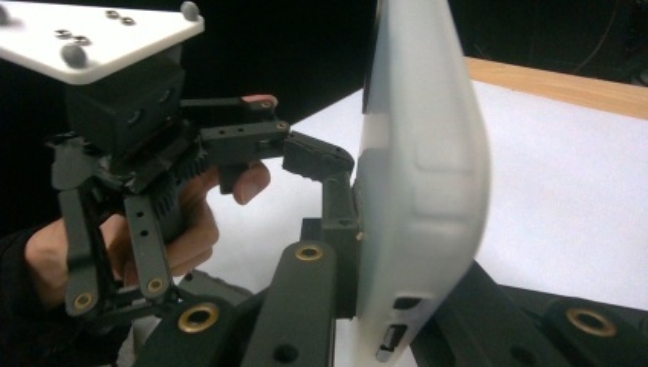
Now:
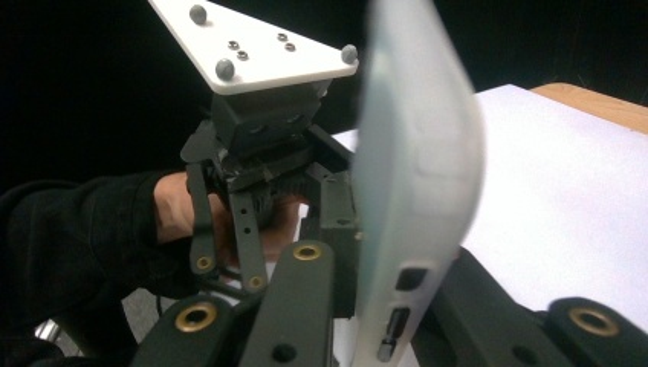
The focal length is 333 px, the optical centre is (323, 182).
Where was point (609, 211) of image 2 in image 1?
[503, 170]
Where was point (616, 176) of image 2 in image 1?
[505, 136]
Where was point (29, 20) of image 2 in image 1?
out of view
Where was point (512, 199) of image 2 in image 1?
hidden
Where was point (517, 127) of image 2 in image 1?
hidden
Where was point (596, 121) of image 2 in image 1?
[484, 87]
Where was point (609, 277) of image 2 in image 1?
[509, 232]
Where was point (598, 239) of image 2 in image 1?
[497, 198]
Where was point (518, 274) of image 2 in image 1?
hidden
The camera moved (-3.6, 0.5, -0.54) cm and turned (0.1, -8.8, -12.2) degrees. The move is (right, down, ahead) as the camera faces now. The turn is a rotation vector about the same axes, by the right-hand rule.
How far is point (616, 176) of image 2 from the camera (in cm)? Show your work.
Same point in image 1: (505, 136)
Lens distortion: small
Corrected for the turn = (505, 136) rotated by (-0.1, 8.8, 12.2) degrees = (584, 181)
Shift in x = 584 − 616 = -32 px
Pixels from centre = 584 − 323 = 261 px
Depth = (focal length × move right − pixels from centre × move ahead) / shift = (333 × (-3.6) − 261 × (-0.54)) / (-32) = (-1198.8 − (-140.94)) / (-32) = -1057.86 / (-32) = 33.1 cm
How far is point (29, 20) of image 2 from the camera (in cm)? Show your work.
Same point in image 1: out of view, so can't triangulate
Estimated depth ≈ 66.3 cm
